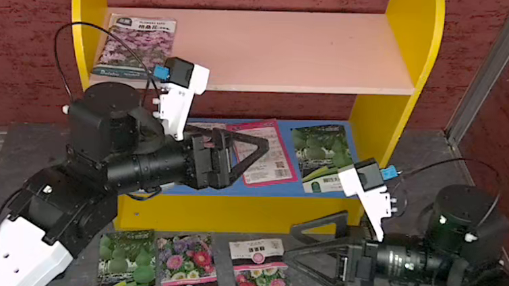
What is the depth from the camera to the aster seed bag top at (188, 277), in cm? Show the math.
Edges: (160, 282), (215, 272)
Real size ≈ 11.3 cm
Size in the image = √((215 - 160)² + (282 - 272)²) = 56 px
Focal length ≈ 490 px
Depth = focal length × real size / size in the image = 490 × 11.3 / 56 = 98.9 cm
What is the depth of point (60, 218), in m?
0.461
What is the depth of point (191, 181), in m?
0.556
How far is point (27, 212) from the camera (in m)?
0.471
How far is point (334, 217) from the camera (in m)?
0.643
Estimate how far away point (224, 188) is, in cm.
54.6
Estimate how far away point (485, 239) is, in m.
0.479
